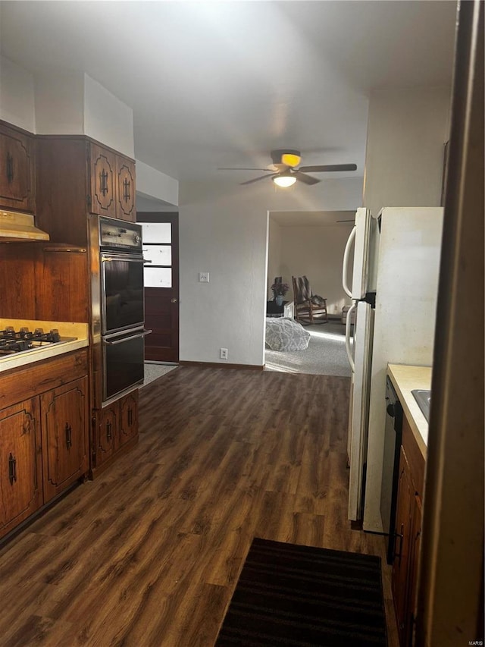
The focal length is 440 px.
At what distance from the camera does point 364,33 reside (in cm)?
216

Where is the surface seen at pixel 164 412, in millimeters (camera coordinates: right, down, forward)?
(-755, 861, 4320)

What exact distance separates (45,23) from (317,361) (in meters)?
5.38

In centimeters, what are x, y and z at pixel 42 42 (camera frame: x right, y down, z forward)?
(-106, -148, 234)

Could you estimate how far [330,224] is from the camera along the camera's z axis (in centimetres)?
1049

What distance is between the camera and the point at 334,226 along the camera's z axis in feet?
35.8

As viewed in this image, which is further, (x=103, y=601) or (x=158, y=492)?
(x=158, y=492)

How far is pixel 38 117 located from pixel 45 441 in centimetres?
195

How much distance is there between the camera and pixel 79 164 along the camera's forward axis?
2.71 m

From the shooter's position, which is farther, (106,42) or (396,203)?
(396,203)

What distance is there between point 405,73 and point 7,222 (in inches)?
97.7

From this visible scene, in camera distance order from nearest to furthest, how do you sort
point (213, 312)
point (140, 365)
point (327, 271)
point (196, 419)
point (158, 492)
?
point (158, 492) < point (140, 365) < point (196, 419) < point (213, 312) < point (327, 271)

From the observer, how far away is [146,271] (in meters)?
6.29

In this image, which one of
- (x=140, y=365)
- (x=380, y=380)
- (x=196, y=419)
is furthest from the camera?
(x=196, y=419)

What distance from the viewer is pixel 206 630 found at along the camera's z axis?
173cm

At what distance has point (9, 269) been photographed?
2.85 meters

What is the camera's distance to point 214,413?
4.34m

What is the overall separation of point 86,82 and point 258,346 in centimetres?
392

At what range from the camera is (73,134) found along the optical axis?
107 inches

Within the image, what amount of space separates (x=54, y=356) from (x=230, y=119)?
2.20 metres

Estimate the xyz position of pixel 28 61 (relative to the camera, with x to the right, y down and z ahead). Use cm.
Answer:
(-123, -151, 256)

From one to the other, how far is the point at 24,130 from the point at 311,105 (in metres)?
1.88

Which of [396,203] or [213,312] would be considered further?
[213,312]
